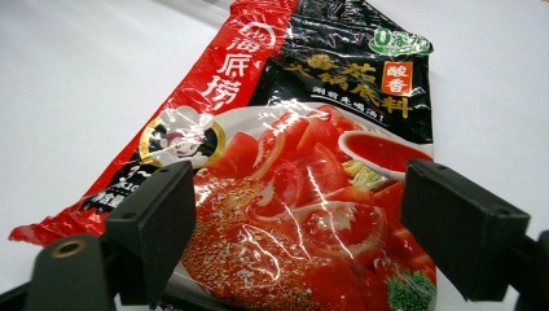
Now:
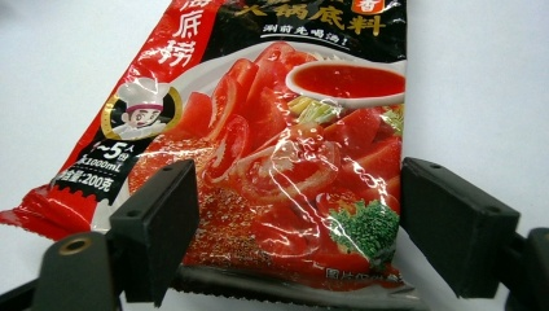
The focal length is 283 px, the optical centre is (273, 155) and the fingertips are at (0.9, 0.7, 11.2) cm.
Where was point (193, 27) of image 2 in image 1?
[239, 69]
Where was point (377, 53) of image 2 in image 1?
[408, 134]
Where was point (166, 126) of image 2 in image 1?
[208, 159]
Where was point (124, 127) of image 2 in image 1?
[163, 153]
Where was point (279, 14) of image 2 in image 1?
[324, 80]
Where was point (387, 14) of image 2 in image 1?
[414, 99]
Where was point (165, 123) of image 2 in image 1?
[206, 156]
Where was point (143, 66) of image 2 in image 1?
[185, 95]
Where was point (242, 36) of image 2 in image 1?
[291, 91]
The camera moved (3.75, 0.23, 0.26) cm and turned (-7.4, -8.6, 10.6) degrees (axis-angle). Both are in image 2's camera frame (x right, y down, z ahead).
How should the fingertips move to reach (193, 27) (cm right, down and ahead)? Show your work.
In image 1: (239, 69)
Lens distortion: small
Corrected for the turn = (239, 69) rotated by (7.4, 8.6, -10.6) degrees = (262, 33)
Shift in x = 262 - 193 = 69 px
Pixels from centre = 262 - 273 = -11 px
Depth = (focal length × move right - pixels from centre × move ahead) / shift = (283 × 3.75 - (-11) × 0.26) / 69 = (1061.25 - (-2.86)) / 69 = 1064.11 / 69 = 15.4 cm
Right of the camera = (x - centre x) × depth / focal length = (193 - 273) × 15.4 / 283 = -4.4 cm
Down from the camera = (y - centre y) × depth / focal length = (27 - 155) × 15.4 / 283 = -7.0 cm
Offset = (right, down, depth) - fingertips = (-4.4, -7.0, 15.4) - (0.9, 0.7, 11.2) = (-5.3, -7.7, 4.2) cm
Between the fingers? no
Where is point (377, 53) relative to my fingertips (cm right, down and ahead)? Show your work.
In image 1: (408, 134)
Lens distortion: small
Corrected for the turn = (408, 134) rotated by (7.4, 8.6, -10.6) degrees = (458, 61)
Shift in x = 458 - 377 = 81 px
Pixels from centre = 458 - 273 = 185 px
Depth = (focal length × move right - pixels from centre × move ahead) / shift = (283 × 3.75 - 185 × 0.26) / 81 = (1061.25 - 48.1) / 81 = 1013.15 / 81 = 12.5 cm
Right of the camera = (x - centre x) × depth / focal length = (377 - 273) × 12.5 / 283 = 4.6 cm
Down from the camera = (y - centre y) × depth / focal length = (53 - 155) × 12.5 / 283 = -4.5 cm
Offset = (right, down, depth) - fingertips = (4.6, -4.5, 12.5) - (0.9, 0.7, 11.2) = (3.7, -5.2, 1.3) cm
Between the fingers? no
